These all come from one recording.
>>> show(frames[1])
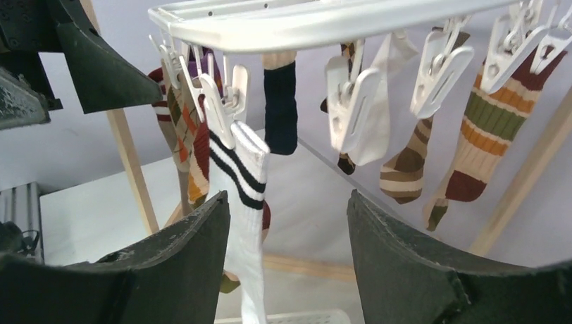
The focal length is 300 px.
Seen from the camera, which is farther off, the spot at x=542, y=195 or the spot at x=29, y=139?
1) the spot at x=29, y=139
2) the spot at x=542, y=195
1)
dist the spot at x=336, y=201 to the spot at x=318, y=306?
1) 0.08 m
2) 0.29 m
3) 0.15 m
2)
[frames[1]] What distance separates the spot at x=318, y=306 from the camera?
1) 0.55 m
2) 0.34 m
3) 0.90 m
1)
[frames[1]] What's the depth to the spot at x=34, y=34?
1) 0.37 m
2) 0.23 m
2)
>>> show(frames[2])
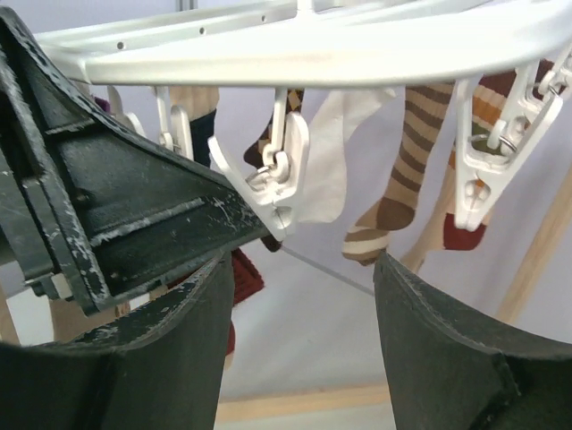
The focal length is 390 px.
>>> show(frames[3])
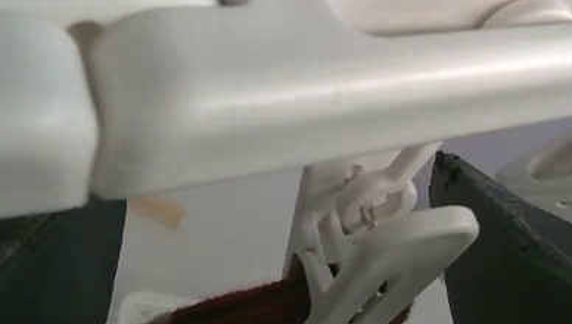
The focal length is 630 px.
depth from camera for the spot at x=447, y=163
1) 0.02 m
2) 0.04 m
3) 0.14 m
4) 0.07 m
3)
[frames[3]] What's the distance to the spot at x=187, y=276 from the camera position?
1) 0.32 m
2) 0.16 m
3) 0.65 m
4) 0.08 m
3)
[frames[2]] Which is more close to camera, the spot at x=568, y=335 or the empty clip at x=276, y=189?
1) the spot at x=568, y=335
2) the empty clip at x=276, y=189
2)
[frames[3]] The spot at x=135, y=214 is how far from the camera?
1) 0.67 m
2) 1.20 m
1)
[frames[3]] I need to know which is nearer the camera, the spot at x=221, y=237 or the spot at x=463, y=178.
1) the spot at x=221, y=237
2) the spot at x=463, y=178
2)
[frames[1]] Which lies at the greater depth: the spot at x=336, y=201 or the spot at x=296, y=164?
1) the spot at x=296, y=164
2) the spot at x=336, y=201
1)
